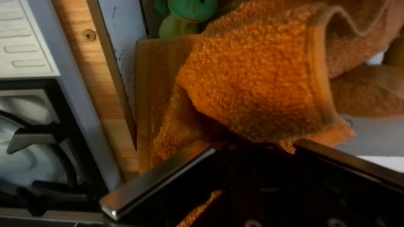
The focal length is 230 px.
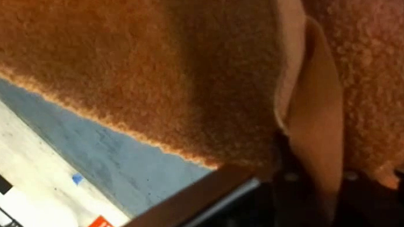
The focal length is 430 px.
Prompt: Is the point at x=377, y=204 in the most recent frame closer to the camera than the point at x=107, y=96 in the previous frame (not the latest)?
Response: yes

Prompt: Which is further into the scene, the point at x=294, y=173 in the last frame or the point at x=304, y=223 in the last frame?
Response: the point at x=294, y=173 in the last frame

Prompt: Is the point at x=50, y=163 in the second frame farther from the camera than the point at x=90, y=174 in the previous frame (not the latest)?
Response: yes

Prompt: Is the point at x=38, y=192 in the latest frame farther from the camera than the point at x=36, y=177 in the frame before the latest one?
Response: yes

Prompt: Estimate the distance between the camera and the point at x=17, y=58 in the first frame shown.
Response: 15.7 centimeters

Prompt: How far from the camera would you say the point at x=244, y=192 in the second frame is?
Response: 11.6 centimeters

